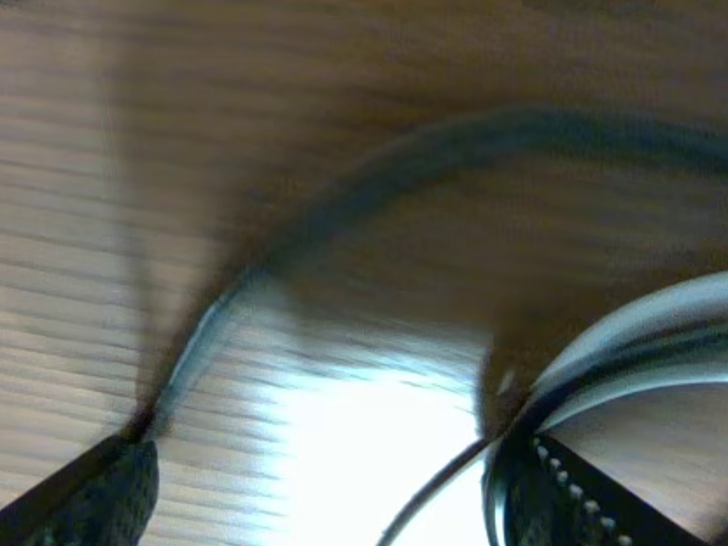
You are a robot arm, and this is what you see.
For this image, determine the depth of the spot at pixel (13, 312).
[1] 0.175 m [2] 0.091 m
2

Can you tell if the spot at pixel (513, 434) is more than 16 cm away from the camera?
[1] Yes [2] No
2

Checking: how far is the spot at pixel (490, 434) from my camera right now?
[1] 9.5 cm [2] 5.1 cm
1

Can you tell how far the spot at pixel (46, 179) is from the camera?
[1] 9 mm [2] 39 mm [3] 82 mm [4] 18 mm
3

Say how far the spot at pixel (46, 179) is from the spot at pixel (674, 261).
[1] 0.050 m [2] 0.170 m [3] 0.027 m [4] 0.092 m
4

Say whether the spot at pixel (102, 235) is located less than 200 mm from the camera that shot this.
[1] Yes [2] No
1

